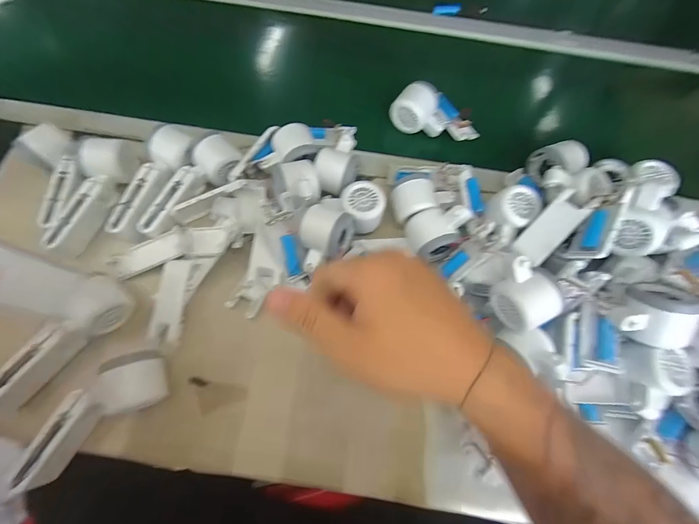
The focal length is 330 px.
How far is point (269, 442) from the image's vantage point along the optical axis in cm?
36.3

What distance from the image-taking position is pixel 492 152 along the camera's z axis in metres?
1.039

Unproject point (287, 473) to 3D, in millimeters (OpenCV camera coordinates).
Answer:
(-67, 227, 351)

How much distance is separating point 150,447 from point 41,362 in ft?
0.489

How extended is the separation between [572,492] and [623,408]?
0.242 m

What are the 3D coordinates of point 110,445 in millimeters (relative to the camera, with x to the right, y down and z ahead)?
(-261, 200, 357)

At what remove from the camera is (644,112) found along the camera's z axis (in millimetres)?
1098

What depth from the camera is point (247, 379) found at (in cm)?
38.7

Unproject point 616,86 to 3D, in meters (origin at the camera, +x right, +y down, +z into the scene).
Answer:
(0.932, -0.611, 1.141)

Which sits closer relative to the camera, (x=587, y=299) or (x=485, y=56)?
(x=587, y=299)

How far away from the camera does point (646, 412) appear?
1.112 feet

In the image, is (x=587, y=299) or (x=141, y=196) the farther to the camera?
(x=141, y=196)

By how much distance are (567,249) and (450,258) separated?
0.436 ft

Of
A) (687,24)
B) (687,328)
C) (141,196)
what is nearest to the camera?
(687,328)

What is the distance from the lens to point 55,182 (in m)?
0.422

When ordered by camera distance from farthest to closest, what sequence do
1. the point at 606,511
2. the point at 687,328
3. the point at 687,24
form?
the point at 687,24
the point at 687,328
the point at 606,511

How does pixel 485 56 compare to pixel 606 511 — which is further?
pixel 485 56

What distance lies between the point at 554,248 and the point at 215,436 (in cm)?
44.5

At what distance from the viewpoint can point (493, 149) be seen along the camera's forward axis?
1.040 m

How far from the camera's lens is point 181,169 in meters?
0.434

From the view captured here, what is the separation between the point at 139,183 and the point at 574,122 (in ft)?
5.068

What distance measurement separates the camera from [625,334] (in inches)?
14.11

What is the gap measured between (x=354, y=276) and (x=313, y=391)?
21.8 cm
